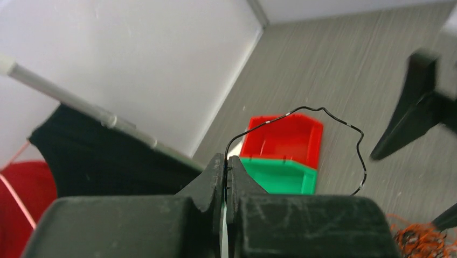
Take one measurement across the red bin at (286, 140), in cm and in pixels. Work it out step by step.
Real span ~ 18.0 cm
Edge pixels: (252, 132), (320, 143)
Span in pixels = sqrt((320 - 252)**2 + (143 - 132)**2) = 69 px
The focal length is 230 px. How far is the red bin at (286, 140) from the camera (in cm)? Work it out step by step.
Depth = focal length * real span / span in pixels = 230 * 18.0 / 69 = 60.0 cm
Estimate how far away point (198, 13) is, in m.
0.738
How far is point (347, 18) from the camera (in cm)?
71.7
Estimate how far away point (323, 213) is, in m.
0.033
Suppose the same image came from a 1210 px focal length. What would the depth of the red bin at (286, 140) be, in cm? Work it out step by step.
Depth = focal length * real span / span in pixels = 1210 * 18.0 / 69 = 315.7 cm
